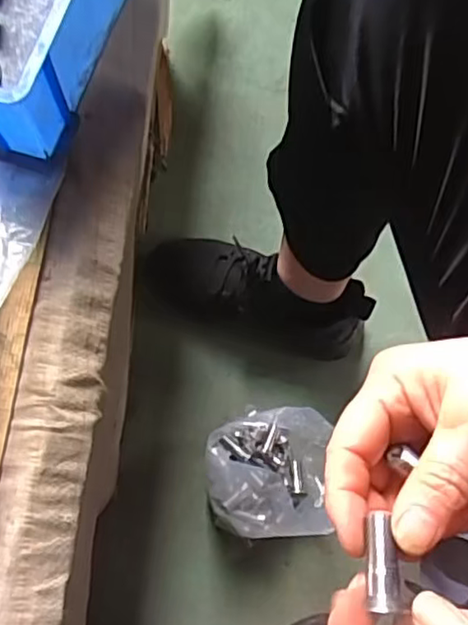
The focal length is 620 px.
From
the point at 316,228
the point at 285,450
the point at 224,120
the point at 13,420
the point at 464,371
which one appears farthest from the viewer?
the point at 224,120

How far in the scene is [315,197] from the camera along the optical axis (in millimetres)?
506

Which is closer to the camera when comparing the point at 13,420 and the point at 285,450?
the point at 13,420

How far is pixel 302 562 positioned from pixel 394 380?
1.488ft

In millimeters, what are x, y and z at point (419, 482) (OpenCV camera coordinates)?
(66, 62, 220)

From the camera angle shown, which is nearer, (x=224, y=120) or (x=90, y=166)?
(x=90, y=166)

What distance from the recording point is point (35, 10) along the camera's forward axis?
0.453 meters

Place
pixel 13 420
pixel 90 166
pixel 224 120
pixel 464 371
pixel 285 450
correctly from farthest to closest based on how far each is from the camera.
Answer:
1. pixel 224 120
2. pixel 285 450
3. pixel 90 166
4. pixel 13 420
5. pixel 464 371

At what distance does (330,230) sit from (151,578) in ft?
1.290

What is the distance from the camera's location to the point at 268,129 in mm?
813

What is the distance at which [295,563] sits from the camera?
63.0cm

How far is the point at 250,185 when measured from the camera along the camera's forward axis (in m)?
0.780

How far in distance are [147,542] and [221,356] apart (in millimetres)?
220

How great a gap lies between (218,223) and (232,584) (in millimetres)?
412

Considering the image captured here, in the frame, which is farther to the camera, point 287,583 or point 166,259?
point 166,259

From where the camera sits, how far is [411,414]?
24.0 cm

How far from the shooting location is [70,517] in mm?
372

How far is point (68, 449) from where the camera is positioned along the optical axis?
37.8 centimetres

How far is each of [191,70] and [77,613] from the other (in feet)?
2.120

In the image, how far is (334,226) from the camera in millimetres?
529

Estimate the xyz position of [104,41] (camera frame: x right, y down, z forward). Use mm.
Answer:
(-90, -181, 437)

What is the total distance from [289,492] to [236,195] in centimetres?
36.6

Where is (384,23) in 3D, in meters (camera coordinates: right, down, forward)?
(0.077, -0.147, 0.345)
